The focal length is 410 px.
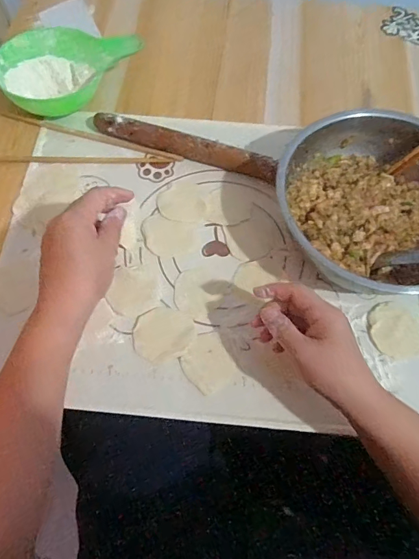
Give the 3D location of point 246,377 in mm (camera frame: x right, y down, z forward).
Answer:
(39, 105, 438)

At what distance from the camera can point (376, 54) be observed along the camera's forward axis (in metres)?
0.658

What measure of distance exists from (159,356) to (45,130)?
359mm

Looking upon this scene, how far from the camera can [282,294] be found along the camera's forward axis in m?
0.389

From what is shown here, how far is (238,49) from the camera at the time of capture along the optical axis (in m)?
0.638

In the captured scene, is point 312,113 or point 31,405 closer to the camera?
point 31,405

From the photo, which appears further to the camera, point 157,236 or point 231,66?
point 231,66

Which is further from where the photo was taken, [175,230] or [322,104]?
[322,104]

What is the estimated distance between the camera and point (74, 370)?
42.6 cm

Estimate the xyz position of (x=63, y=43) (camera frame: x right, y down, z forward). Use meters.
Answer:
(-0.206, -0.333, 0.560)

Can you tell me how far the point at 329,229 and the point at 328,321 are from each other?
161 millimetres

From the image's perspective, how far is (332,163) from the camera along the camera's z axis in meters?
0.520

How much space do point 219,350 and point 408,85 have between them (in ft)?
1.644

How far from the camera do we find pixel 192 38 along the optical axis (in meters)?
0.631

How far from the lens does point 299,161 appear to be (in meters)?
0.505

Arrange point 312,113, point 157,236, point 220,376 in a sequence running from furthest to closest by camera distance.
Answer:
point 312,113, point 157,236, point 220,376

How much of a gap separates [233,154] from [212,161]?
3.0cm

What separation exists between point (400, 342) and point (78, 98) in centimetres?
49.2

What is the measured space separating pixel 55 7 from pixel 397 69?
551mm

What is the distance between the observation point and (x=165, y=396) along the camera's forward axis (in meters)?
0.423

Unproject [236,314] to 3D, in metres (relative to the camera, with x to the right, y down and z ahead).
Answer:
(0.030, 0.040, 0.464)

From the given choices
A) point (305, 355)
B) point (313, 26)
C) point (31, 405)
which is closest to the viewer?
point (31, 405)

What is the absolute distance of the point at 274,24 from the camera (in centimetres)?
66.4
